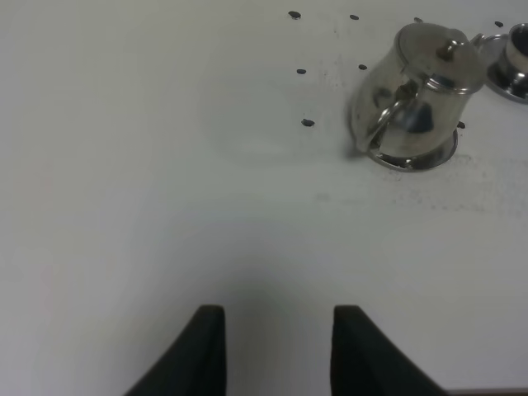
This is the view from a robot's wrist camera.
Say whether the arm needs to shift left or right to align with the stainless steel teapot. right
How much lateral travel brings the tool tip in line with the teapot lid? 12.1 cm right
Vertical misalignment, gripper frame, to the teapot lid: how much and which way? 3.0 cm up
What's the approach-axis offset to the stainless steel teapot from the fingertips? around 26.8 cm
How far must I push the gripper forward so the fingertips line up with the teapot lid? around 27.1 cm
